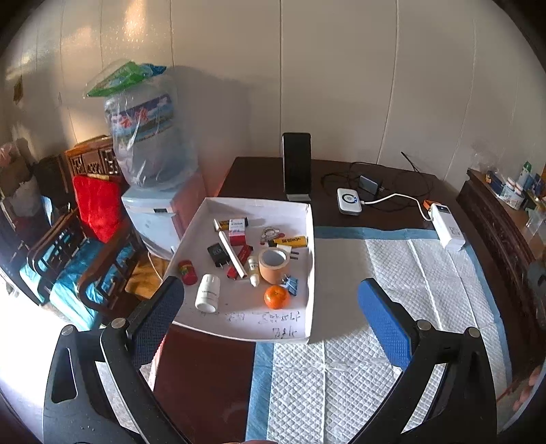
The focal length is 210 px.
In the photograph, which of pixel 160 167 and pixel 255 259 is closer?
pixel 255 259

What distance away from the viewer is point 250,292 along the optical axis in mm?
351

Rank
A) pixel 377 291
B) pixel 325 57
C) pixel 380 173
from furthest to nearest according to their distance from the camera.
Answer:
1. pixel 380 173
2. pixel 325 57
3. pixel 377 291

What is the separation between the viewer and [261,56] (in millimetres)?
526

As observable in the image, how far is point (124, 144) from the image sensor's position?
0.501 metres

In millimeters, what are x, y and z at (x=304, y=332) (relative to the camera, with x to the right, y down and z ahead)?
(53, 169, 296)

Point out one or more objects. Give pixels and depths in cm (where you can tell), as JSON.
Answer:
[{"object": "wooden chair", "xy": [85, 239]}, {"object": "red can", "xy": [188, 272], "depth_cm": 34.8}, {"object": "small white router", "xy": [349, 200], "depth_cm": 51.7}, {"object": "white box lid", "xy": [309, 239], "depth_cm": 41.9}, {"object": "white pill bottle", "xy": [207, 293], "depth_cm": 30.8}, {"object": "black plug", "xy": [218, 254], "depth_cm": 38.9}]

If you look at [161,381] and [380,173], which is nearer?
[161,381]

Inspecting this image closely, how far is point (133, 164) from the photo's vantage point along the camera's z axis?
1.795 feet

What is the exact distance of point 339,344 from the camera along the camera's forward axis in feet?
0.909

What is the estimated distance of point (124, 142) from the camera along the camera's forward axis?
49.7 centimetres

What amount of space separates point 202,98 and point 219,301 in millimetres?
679

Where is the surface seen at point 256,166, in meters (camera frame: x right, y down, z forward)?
(-0.048, -0.189, 0.682)

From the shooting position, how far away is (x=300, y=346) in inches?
11.02

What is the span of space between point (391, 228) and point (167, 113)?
0.715m

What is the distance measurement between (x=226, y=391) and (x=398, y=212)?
574 millimetres

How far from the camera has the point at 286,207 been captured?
480mm

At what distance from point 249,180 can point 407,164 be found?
0.642 m
